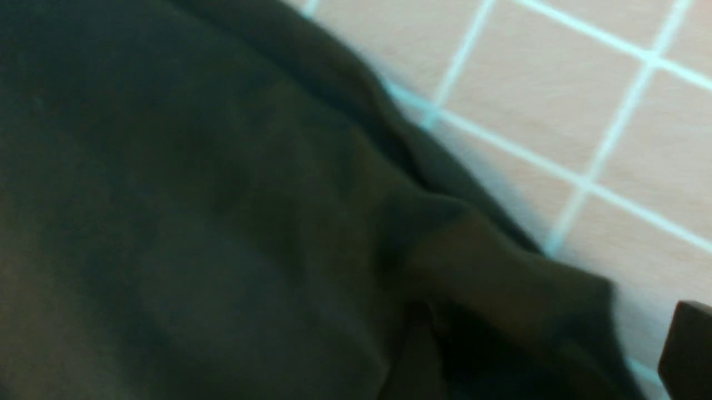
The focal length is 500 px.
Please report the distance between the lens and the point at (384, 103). 14.9cm
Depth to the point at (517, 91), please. 14.4cm
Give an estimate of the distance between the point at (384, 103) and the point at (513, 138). 3.9cm
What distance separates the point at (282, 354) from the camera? 15.5cm
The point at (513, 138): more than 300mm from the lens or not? no
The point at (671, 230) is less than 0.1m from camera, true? no
